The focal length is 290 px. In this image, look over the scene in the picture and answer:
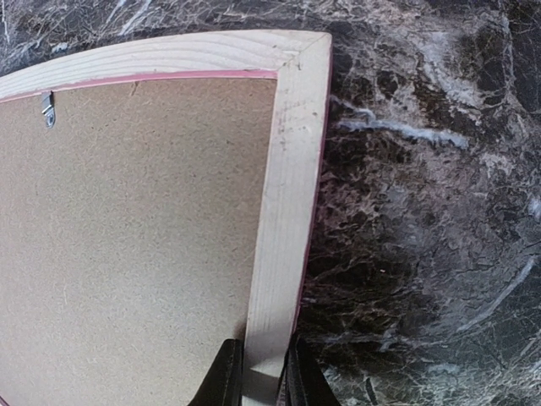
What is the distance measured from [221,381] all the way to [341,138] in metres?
0.082

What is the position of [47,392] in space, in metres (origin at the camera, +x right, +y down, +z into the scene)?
(-0.159, 0.139, 0.140)

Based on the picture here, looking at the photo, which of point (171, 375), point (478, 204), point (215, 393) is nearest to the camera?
point (215, 393)

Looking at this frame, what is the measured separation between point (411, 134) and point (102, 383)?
18.4 centimetres

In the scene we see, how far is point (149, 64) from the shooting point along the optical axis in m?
0.095

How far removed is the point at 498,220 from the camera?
80mm

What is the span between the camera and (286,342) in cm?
8.6

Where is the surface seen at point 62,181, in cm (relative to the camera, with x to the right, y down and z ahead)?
(-9.4, -1.0, 11.3)

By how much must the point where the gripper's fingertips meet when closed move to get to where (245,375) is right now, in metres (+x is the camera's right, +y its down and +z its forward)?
(-0.005, -0.005, -0.024)

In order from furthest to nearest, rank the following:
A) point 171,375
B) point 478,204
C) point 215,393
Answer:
point 171,375
point 478,204
point 215,393

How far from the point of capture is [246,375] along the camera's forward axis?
70 millimetres

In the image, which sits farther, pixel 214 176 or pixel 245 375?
pixel 214 176

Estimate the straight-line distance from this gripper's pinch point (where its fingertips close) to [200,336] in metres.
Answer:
0.026

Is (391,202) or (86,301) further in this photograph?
(86,301)

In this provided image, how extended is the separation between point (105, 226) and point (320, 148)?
0.295ft

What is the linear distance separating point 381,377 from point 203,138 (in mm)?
115

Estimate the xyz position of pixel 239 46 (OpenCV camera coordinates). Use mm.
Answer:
(-8, -54, 90)

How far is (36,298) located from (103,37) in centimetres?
14.8

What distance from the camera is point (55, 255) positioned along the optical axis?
0.388 ft

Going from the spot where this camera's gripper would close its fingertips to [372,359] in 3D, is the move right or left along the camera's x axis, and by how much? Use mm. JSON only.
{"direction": "right", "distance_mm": 42}

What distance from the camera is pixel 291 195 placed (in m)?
0.089

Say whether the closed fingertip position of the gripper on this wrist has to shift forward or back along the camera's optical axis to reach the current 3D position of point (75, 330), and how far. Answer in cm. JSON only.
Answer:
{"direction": "forward", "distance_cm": 2.6}

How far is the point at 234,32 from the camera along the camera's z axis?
9.2cm

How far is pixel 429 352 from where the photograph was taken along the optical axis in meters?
0.089

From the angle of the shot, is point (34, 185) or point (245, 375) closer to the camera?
point (245, 375)

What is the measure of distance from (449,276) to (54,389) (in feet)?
0.790

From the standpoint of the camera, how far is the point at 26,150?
0.392 feet
